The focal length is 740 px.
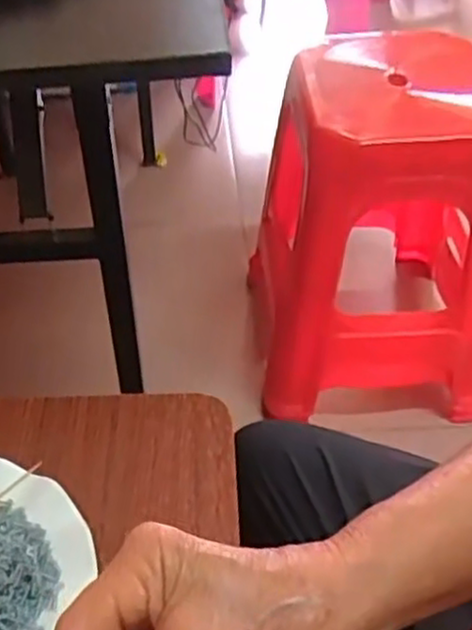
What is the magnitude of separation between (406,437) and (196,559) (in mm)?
1002

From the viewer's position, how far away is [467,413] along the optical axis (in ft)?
4.035

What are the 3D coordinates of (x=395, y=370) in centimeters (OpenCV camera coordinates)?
(24.0, 8.5, 115.5)

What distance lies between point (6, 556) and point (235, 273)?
1.485 meters

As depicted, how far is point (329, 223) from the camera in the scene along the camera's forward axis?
3.297 ft

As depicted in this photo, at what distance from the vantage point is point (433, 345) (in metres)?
1.131

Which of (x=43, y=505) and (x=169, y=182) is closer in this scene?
(x=43, y=505)

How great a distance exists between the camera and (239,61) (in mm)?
2369

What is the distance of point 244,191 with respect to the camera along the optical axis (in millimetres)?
1884

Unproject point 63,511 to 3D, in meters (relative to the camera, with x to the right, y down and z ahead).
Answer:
(-0.114, 0.131, 0.478)

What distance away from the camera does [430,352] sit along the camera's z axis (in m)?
1.138

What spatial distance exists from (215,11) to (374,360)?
678mm

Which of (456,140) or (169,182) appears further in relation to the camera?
(169,182)

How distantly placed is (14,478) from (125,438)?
0.090m

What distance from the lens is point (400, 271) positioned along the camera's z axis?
5.018 feet

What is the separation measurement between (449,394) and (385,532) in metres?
0.970

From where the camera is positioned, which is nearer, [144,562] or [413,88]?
[144,562]

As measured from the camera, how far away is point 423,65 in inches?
40.54

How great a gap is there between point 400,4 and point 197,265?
48.36 inches

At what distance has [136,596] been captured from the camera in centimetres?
26.1

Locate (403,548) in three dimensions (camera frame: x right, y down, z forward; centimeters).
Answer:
(6.2, 8.7, 27.9)

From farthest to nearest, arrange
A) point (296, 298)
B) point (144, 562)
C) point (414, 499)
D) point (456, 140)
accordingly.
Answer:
point (296, 298) > point (456, 140) > point (414, 499) > point (144, 562)

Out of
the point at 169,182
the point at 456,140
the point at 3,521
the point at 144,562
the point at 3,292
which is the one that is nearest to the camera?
the point at 144,562
